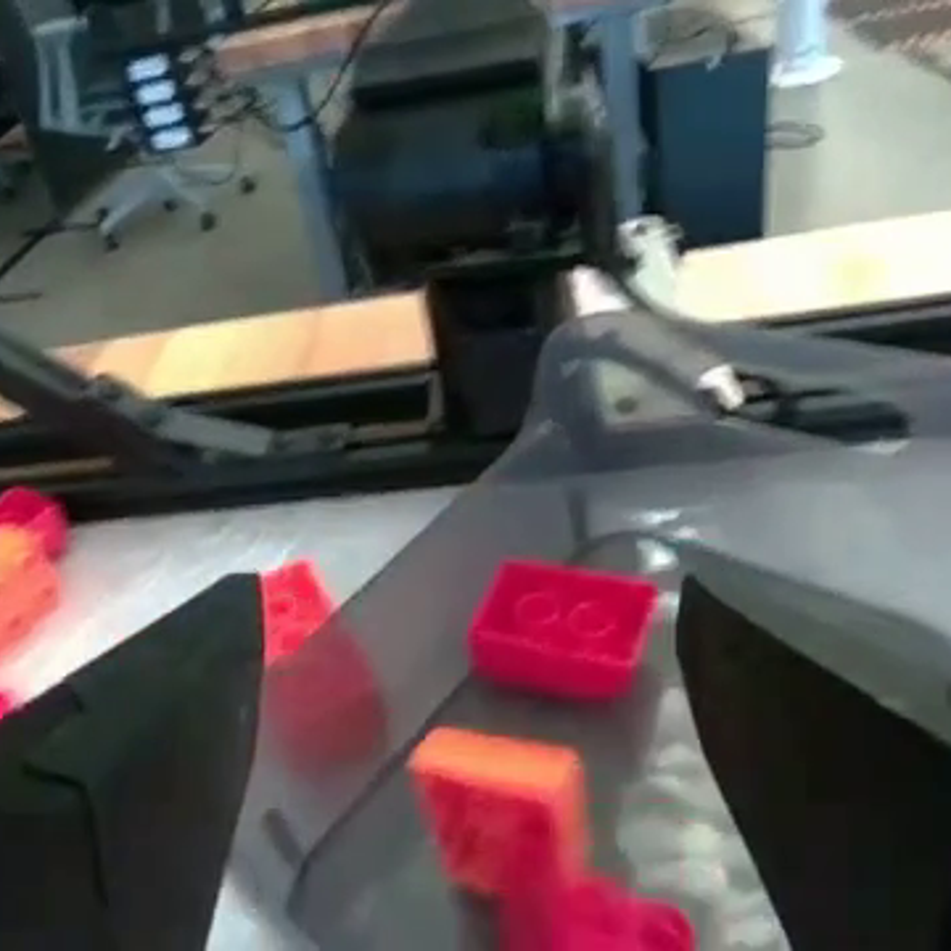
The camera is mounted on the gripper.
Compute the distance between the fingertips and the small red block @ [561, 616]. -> 144 mm.
